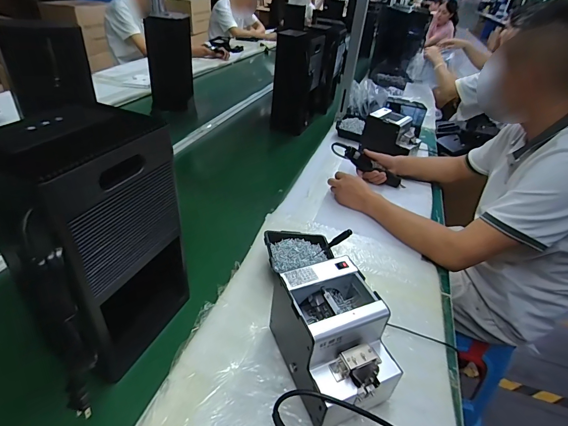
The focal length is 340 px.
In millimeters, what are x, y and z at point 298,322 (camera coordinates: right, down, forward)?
(20, 149, 468)

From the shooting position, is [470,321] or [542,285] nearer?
[542,285]

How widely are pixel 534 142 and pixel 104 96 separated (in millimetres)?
1630

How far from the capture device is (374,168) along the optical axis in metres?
1.03

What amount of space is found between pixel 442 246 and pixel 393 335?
262 millimetres

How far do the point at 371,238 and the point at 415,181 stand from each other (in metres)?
0.34

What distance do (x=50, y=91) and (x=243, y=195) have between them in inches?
24.09

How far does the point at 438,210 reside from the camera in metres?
0.99

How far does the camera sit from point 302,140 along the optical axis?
146.1 cm

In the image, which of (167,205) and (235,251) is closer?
(167,205)

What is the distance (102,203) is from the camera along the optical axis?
40.1cm

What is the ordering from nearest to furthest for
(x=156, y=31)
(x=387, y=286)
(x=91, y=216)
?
1. (x=91, y=216)
2. (x=387, y=286)
3. (x=156, y=31)

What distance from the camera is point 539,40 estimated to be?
673mm

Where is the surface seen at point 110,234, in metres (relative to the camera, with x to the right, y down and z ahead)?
(-0.213, 0.026, 0.431)

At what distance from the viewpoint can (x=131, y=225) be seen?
46.4 centimetres

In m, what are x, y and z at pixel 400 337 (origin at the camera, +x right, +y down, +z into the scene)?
(0.208, 0.221, 0.605)

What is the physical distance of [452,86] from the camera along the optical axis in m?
2.19

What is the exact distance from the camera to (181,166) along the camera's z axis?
1.71 metres

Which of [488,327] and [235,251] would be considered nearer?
[235,251]

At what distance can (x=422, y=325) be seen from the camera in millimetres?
633

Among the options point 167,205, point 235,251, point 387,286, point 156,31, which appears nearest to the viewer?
point 167,205

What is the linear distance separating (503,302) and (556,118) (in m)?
0.45

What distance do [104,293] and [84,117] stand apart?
22.8cm
